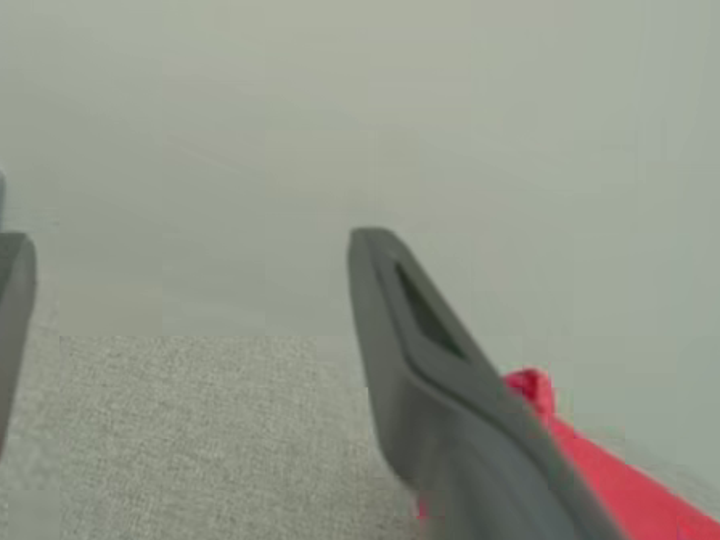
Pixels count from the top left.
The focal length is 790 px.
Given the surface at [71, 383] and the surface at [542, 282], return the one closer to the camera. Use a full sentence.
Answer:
Comparing the surface at [71, 383] and the surface at [542, 282], the smaller distance from the camera belongs to the surface at [71, 383].
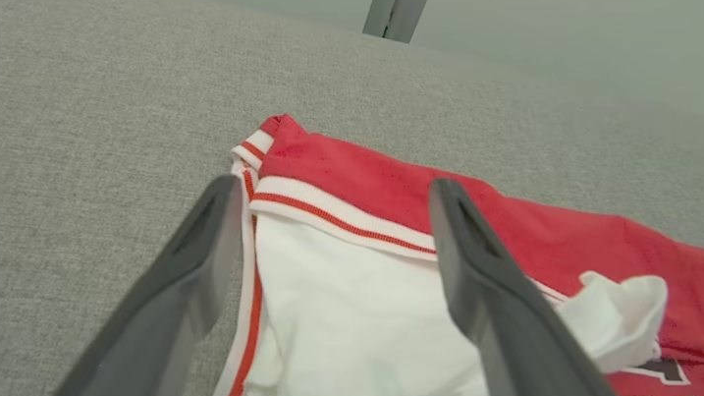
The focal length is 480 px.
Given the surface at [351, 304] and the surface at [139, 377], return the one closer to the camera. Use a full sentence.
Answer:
Comparing the surface at [351, 304] and the surface at [139, 377], the smaller distance from the camera belongs to the surface at [139, 377].
